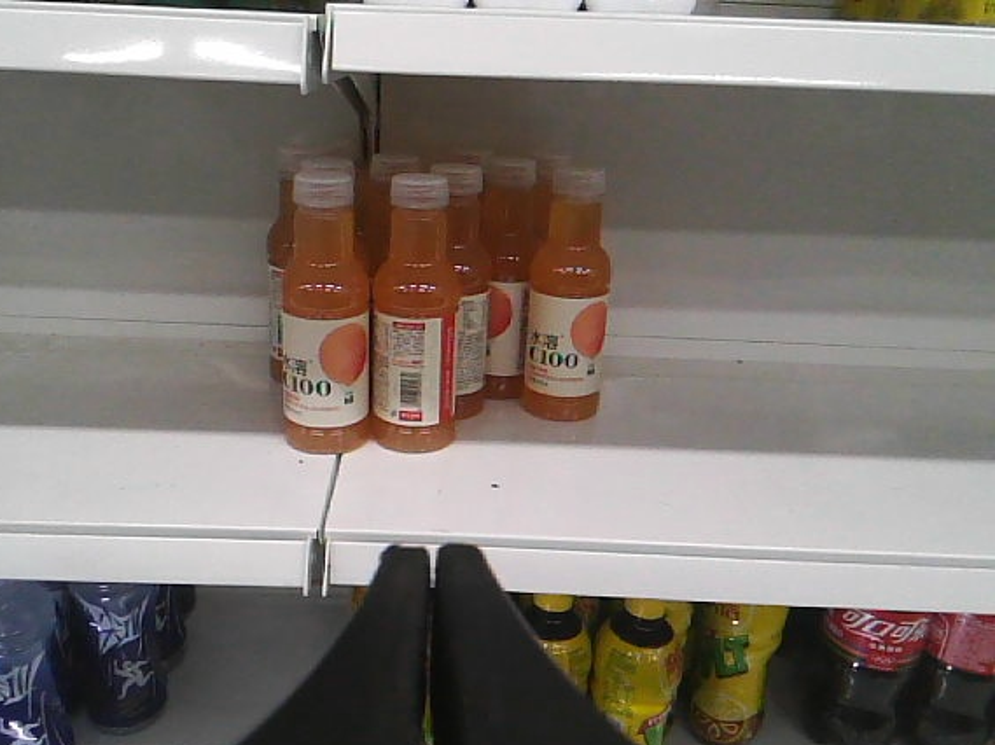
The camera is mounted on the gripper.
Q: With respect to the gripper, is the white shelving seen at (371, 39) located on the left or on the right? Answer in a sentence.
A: For alignment with the white shelving seen at (371, 39), the direction of travel is left.
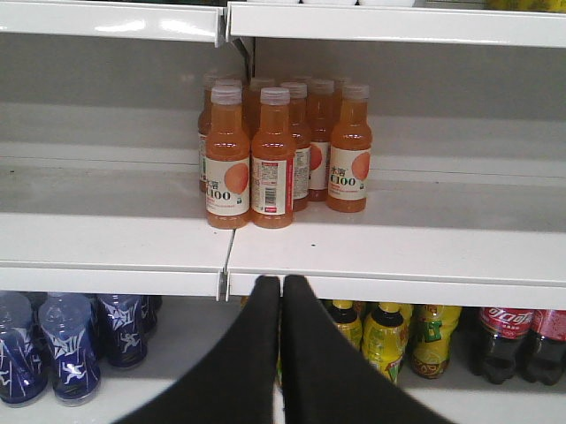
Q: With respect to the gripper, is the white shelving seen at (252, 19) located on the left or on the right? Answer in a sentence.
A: For alignment with the white shelving seen at (252, 19), the direction of travel is left.
